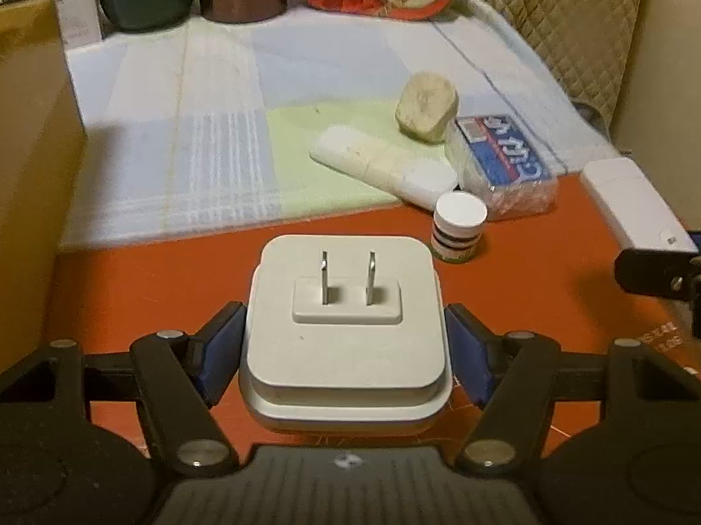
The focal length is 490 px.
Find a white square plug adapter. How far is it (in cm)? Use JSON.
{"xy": [344, 341], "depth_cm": 12.0}
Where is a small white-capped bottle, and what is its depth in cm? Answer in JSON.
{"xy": [458, 229], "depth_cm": 27.3}
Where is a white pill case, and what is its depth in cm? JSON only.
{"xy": [386, 166], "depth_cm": 33.1}
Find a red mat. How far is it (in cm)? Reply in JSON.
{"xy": [150, 274], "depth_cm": 27.1}
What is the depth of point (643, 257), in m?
0.166
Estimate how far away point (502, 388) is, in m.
0.075
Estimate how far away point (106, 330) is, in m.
0.238
